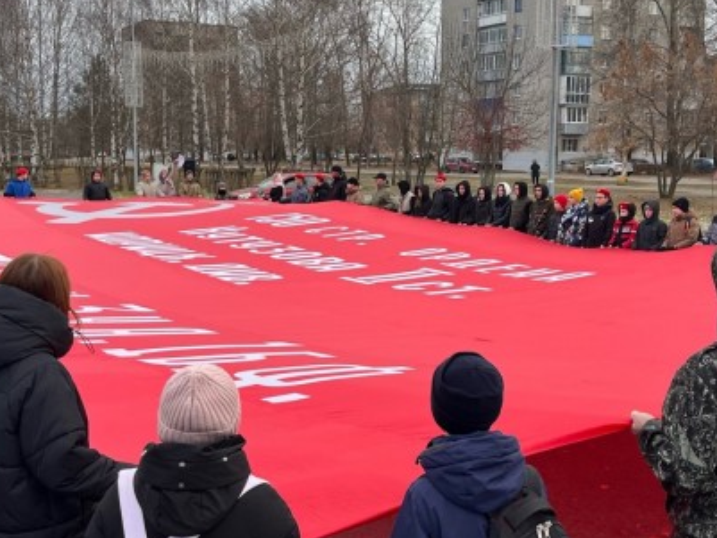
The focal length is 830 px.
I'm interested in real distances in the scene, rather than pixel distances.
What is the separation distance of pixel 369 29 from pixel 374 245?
75.2 feet

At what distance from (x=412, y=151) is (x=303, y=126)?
509cm

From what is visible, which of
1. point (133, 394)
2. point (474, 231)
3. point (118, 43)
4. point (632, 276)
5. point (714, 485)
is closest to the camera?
point (714, 485)

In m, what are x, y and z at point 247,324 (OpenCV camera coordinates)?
(-0.88, 0.44, 6.58)

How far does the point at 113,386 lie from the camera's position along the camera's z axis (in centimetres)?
426

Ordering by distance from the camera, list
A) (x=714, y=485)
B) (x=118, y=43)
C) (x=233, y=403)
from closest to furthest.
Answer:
1. (x=233, y=403)
2. (x=714, y=485)
3. (x=118, y=43)

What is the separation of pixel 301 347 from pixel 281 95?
1059 inches

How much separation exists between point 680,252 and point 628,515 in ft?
14.2

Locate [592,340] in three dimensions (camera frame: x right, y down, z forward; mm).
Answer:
(1614, 491, 5726)

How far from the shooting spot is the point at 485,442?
6.95ft

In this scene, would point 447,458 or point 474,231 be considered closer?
point 447,458

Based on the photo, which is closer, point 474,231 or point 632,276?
point 632,276

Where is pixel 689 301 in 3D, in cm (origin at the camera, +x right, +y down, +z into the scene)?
(282, 27, 709)

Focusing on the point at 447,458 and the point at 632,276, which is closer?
the point at 447,458

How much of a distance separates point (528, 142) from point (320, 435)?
32720mm

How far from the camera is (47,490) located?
2637 millimetres

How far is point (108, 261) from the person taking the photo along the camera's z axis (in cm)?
942

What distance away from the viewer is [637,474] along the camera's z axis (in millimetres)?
5652

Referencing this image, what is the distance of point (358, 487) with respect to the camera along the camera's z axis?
292 centimetres

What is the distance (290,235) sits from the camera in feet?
36.4

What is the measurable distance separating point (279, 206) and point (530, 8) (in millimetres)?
57198

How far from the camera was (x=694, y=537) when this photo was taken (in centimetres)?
263

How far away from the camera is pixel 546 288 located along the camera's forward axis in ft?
26.9
